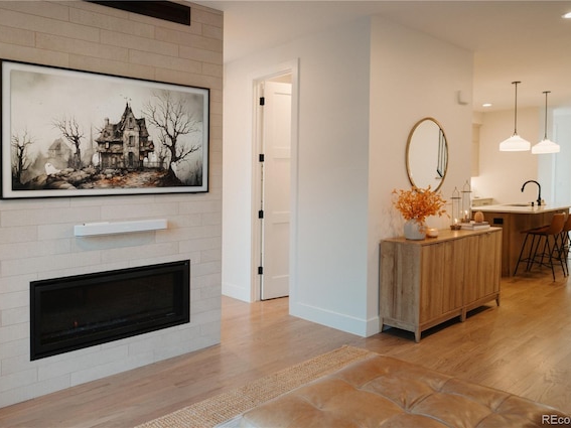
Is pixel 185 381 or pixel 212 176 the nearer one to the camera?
pixel 185 381

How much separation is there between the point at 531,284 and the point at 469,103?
252cm

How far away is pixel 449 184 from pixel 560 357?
1.99 m

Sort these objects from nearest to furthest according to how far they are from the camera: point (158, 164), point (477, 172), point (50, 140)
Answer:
point (50, 140)
point (158, 164)
point (477, 172)

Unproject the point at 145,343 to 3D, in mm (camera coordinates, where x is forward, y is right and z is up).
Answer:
(3472, -998, -927)

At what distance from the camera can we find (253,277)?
5.27 meters

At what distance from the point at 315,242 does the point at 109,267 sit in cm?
193

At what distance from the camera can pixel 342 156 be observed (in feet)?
13.9

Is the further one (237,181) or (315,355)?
(237,181)

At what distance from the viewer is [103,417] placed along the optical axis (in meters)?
2.70

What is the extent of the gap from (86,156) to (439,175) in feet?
10.9

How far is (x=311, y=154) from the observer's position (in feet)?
14.8

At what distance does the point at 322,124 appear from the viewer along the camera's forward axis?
4403mm

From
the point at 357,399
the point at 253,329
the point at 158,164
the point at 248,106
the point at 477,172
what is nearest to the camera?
the point at 357,399

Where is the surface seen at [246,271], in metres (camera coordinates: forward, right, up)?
(5.30, -0.43, -0.63)

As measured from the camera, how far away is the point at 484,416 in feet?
6.17

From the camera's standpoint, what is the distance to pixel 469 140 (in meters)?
5.33

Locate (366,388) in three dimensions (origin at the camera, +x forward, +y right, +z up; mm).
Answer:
(2100, 347, -751)

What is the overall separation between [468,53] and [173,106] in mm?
3326

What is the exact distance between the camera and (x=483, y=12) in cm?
393

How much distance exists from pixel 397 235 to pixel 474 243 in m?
0.83

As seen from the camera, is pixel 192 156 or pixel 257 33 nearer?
pixel 192 156

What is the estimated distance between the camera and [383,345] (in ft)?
12.8
